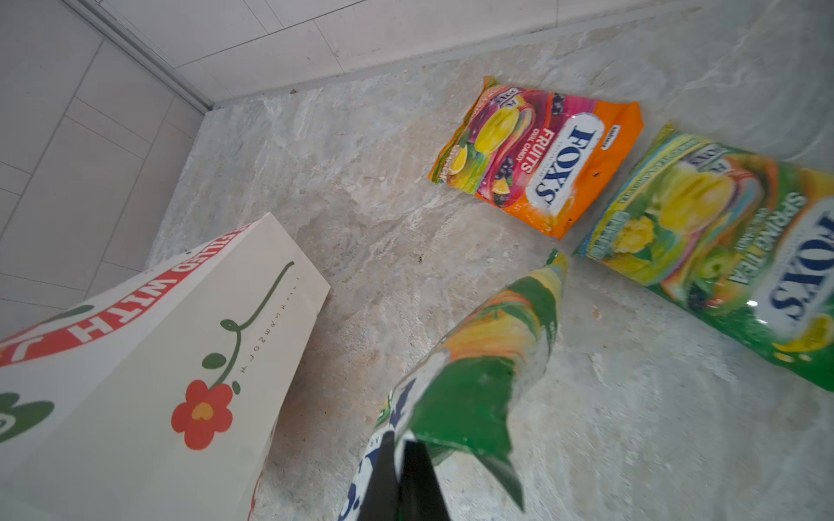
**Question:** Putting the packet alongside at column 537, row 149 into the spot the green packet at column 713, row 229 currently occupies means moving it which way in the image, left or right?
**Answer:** Right.

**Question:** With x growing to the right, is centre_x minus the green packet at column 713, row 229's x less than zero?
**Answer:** Yes.

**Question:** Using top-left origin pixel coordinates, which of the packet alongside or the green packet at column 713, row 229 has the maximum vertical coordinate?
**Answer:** The green packet.

